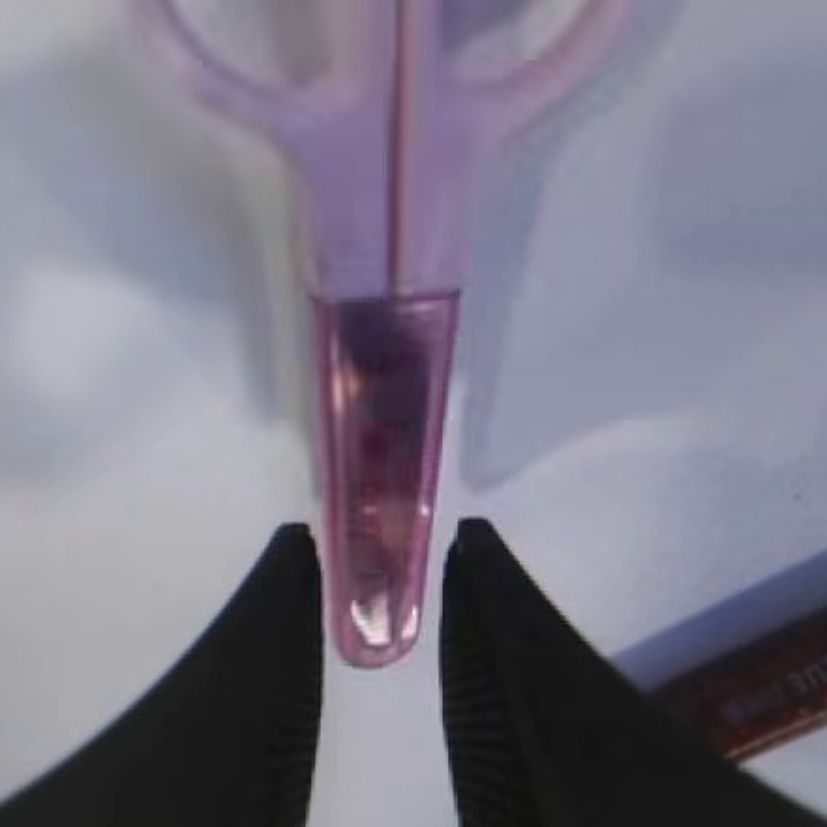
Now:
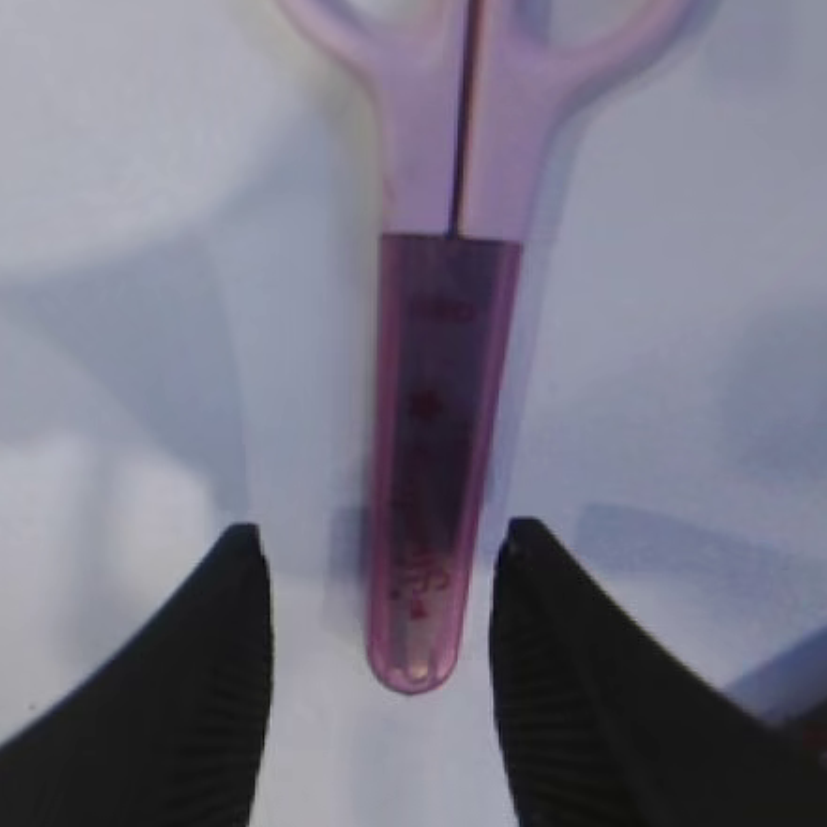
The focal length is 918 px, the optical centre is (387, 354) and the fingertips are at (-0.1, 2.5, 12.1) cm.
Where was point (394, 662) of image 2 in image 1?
[356, 638]
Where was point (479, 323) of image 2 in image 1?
[422, 367]
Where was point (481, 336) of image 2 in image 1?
[424, 376]
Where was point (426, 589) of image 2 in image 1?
[384, 574]
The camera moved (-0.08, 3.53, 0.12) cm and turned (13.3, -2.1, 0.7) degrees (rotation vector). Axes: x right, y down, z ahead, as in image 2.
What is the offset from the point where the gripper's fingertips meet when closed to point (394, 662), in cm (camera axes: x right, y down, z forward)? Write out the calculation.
Match in image 1: (356, 638)
Lens distortion: small
Without the rotation = (356, 638) rotated by (-13.3, 2.1, -0.7) degrees = (394, 895)
Disparity in y = 895 - 662 = 233 px
Pixels from centre = 895 - 354 = 541 px
Depth = (focal length * move down - pixels from centre * move ahead) / disparity = (918 * 3.53 - 541 * 0.12) / 233 = (3240.54 - 64.92) / 233 = 3175.62 / 233 = 13.6 cm
Right of the camera = (x - centre x) * depth / focal length = (394 - 387) * 13.6 / 918 = 0.1 cm
Down from the camera = (y - centre y) * depth / focal length = (662 - 354) * 13.6 / 918 = 4.6 cm
From the fingertips = (right, down, depth) - fingertips = (0.1, 4.6, 13.6) - (-0.1, 2.5, 12.1) = (0.2, 2.1, 1.5) cm
If I closed now, would that point be between the fingertips? no
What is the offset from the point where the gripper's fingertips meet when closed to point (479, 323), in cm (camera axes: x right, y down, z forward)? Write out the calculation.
Match in image 1: (422, 367)
Lens distortion: small
Without the rotation = (422, 367) rotated by (-13.3, 2.1, -0.7) degrees = (459, 584)
Disparity in y = 584 - 323 = 261 px
Pixels from centre = 584 - 354 = 230 px
Depth = (focal length * move down - pixels from centre * move ahead) / disparity = (918 * 3.53 - 230 * 0.12) / 261 = (3240.54 - 27.6) / 261 = 3212.94 / 261 = 12.3 cm
Right of the camera = (x - centre x) * depth / focal length = (479 - 387) * 12.3 / 918 = 1.2 cm
Down from the camera = (y - centre y) * depth / focal length = (323 - 354) * 12.3 / 918 = -0.4 cm
From the fingertips = (right, down, depth) - fingertips = (1.2, -0.4, 12.3) - (-0.1, 2.5, 12.1) = (1.3, -2.9, 0.2) cm
If I closed now, would that point be between the fingertips? no
